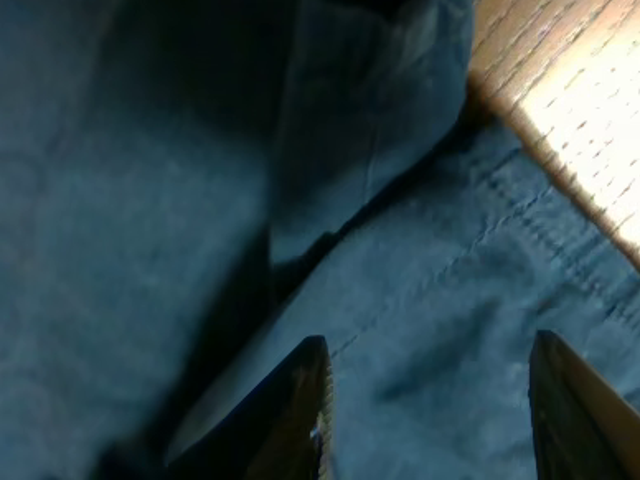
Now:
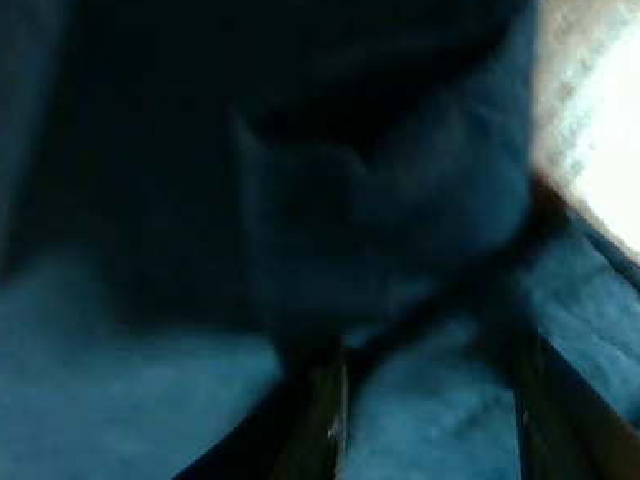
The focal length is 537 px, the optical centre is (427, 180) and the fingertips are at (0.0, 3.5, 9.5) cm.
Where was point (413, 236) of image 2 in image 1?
[398, 104]
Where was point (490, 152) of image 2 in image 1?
[445, 53]
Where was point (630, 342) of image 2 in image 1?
[544, 224]
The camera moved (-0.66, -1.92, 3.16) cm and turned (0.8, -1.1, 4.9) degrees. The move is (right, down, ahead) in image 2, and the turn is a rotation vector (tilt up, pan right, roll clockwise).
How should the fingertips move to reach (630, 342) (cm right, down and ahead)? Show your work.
Same point in image 1: (544, 224)
Lens distortion: small
Without the rotation = (544, 224) rotated by (-0.8, 1.1, -4.9) degrees = (559, 221)
Parallax in y = 221 − 342 = -121 px
Pixels from centre = 221 − 180 = 41 px
Depth = (focal length × move down − pixels from centre × move ahead) / parallax = (537 × (-1.92) − 41 × 3.16) / (-121) = (-1031.04 − 129.56) / (-121) = -1160.6 / (-121) = 9.6 cm
Right of the camera = (x − centre x) × depth / focal length = (630 − 427) × 9.6 / 537 = 3.6 cm
Down from the camera = (y − centre y) × depth / focal length = (342 − 180) × 9.6 / 537 = 2.9 cm
From the fingertips = (right, down, depth) − fingertips = (3.6, 2.9, 9.6) − (0.0, 3.5, 9.5) = (3.6, -0.6, 0.1) cm
Is that point where the fingertips would close? maybe
